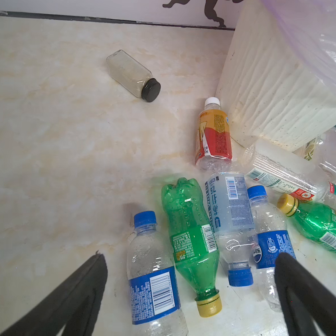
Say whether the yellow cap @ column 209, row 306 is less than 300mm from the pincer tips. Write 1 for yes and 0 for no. 1
